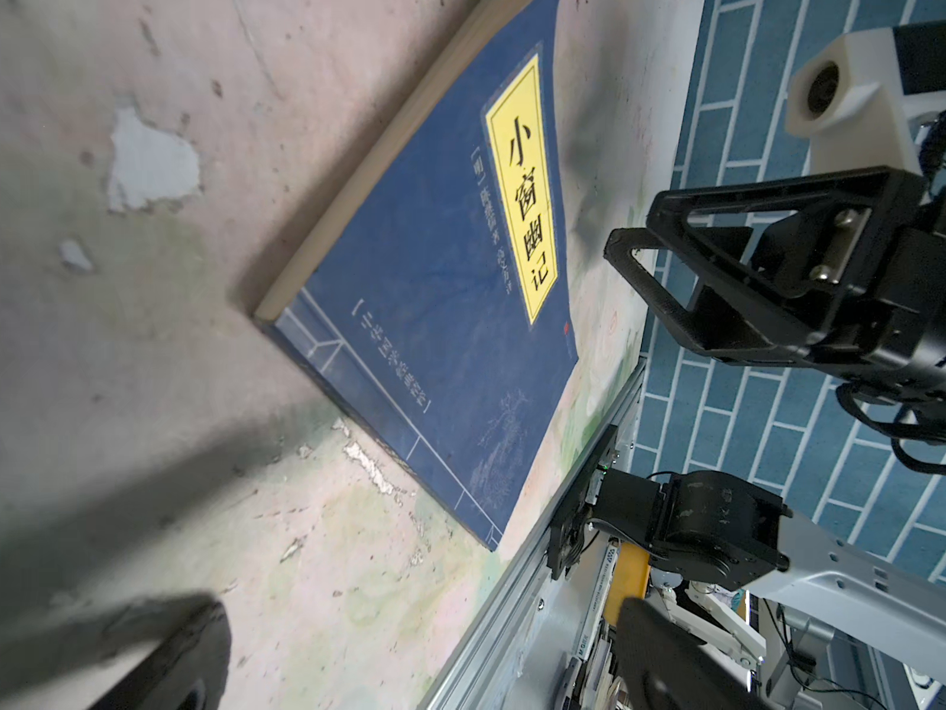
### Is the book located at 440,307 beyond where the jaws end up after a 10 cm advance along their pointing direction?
no

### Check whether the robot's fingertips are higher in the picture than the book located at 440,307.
no

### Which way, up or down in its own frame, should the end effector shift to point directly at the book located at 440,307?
up

